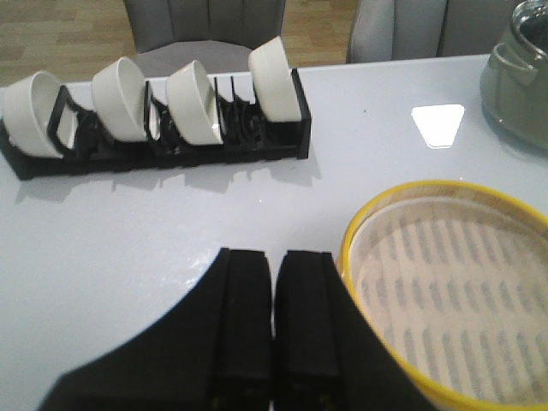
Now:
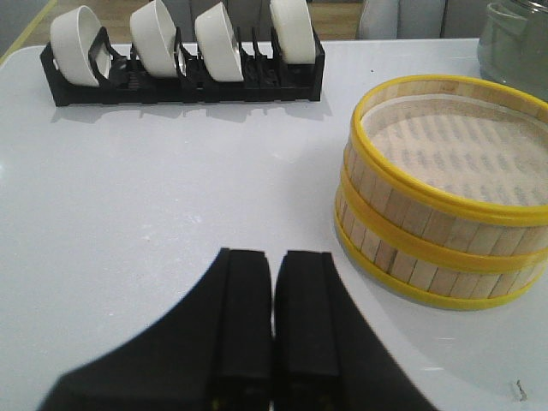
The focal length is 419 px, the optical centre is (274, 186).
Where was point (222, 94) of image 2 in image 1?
[201, 158]
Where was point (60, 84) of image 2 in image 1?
[19, 158]
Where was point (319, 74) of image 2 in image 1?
[306, 134]
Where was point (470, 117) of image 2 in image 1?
[471, 223]
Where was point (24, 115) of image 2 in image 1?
out of view
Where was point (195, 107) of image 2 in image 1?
[172, 173]
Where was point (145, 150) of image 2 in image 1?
[118, 240]
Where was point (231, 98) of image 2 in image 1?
[211, 160]
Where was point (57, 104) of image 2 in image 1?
[20, 178]
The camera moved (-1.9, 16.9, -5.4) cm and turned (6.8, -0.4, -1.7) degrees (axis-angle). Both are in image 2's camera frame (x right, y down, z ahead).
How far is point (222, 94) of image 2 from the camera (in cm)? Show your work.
In image 1: (201, 158)
Lens distortion: small
With the camera's turn undone = (201, 158) rotated by (-6.8, 0.4, 1.7) degrees = (204, 206)
Parallax in y = 206 - 94 = 112 px
Pixels from centre = 206 - 186 = 20 px
Depth = (focal length * move down - pixels from centre * move ahead) / parallax = (419 * 16.9 - 20 * (-5.4)) / 112 = (7081.1 - (-108)) / 112 = 7189.1 / 112 = 64.2 cm
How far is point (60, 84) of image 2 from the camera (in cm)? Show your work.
In image 1: (19, 158)
Lens distortion: small
With the camera's turn undone = (19, 158) rotated by (-6.8, 0.4, 1.7) degrees = (24, 200)
Parallax in y = 200 - 84 = 116 px
Pixels from centre = 200 - 186 = 14 px
Depth = (focal length * move down - pixels from centre * move ahead) / parallax = (419 * 16.9 - 14 * (-5.4)) / 116 = (7081.1 - (-75.6)) / 116 = 7156.7 / 116 = 61.7 cm
